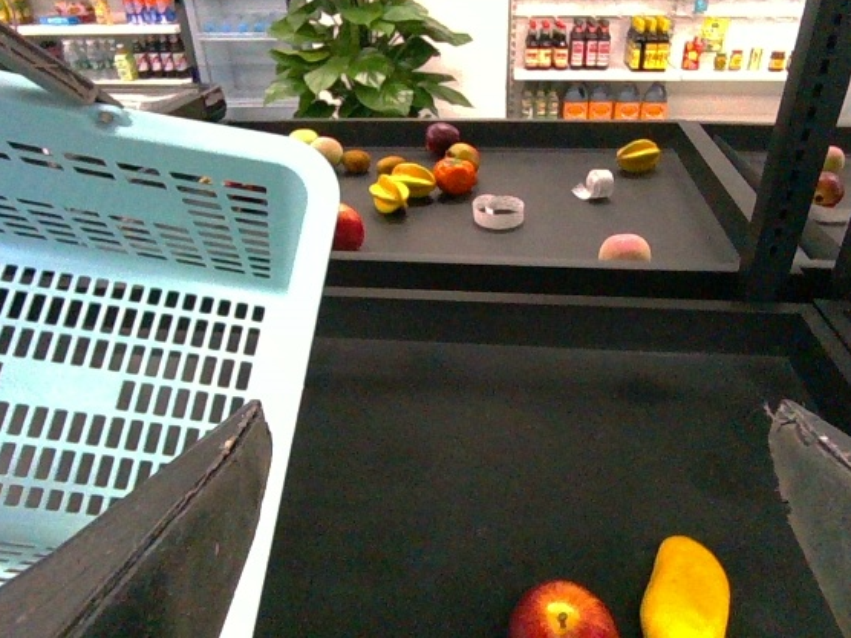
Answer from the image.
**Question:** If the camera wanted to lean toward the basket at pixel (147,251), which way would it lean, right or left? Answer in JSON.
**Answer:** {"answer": "left"}

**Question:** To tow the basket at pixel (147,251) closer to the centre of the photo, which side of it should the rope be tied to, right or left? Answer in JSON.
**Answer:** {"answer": "right"}

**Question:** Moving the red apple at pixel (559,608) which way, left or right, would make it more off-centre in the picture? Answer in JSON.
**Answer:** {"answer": "right"}

